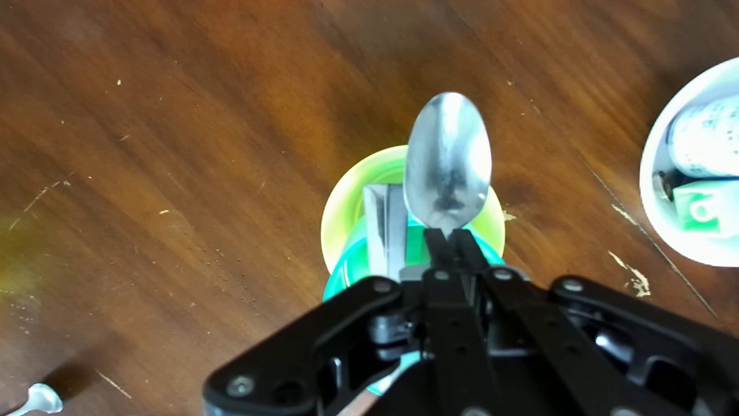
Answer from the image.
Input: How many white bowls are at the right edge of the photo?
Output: There is one white bowl at the right edge.
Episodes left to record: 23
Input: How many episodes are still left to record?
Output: 23 episodes
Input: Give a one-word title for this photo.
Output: Spoon
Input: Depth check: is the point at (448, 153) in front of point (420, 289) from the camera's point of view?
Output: Nope.
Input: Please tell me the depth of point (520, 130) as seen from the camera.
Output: About 30.9 cm.
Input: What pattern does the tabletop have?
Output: Brown wood grain with scratches
